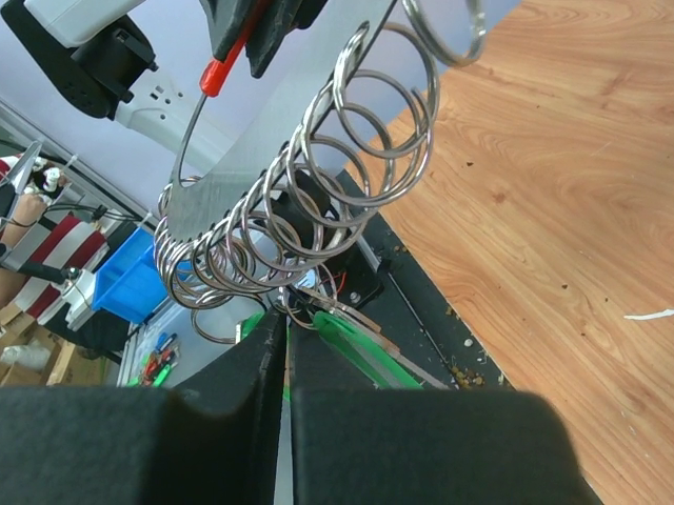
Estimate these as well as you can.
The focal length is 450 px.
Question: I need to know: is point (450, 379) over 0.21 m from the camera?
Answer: Yes.

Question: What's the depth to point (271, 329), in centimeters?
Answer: Roughly 11.2 cm.

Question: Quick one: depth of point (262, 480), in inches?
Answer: 2.8 in, roughly.

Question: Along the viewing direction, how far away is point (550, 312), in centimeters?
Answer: The depth is 39.1 cm.

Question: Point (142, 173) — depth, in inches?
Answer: It's roughly 30.9 in from the lens.

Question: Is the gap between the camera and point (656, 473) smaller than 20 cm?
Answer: No.

